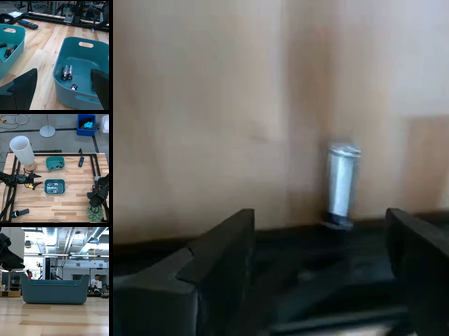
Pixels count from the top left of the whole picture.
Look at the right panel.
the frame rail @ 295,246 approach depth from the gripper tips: 3.1 cm
